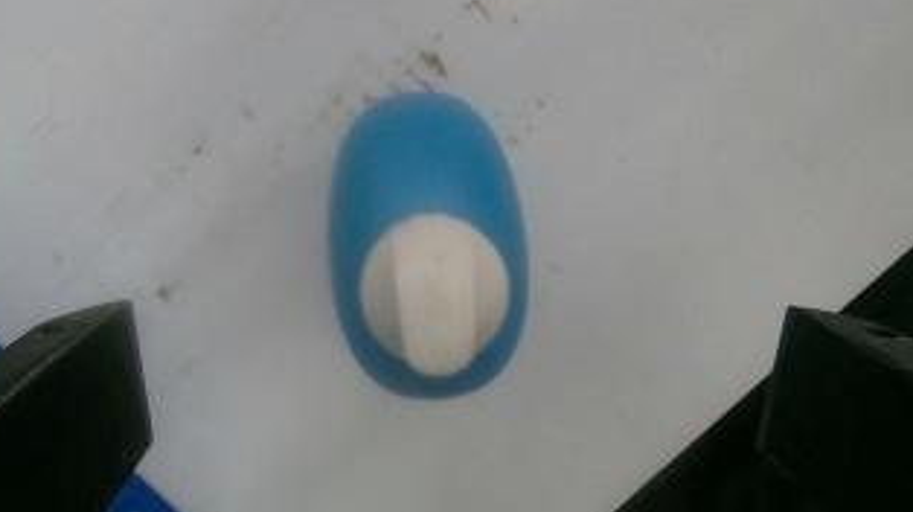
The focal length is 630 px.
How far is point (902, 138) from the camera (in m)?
0.313
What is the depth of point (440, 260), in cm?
13.3
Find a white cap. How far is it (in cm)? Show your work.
Location: (434, 280)
Endpoints: (389, 351), (478, 232)
Size in the image = √((478 - 389)² + (351 - 232)²) = 149 px
True size ≈ 3.2 cm
Depth = focal length · true size / size in the image = 630 · 3.2 / 149 = 13.5 cm
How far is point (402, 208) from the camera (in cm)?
14.5
